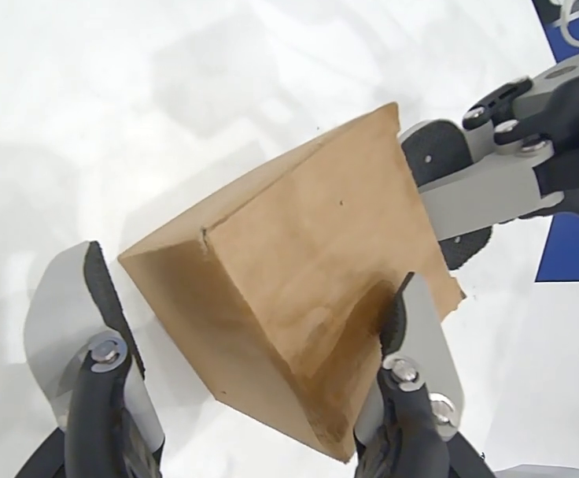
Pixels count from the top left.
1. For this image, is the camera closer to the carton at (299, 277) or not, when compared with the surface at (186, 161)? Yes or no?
Yes
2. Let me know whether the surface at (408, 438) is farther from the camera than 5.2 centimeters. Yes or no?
Yes
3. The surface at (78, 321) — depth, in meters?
Approximately 0.078 meters
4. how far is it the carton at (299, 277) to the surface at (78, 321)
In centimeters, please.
Approximately 5.9 centimeters
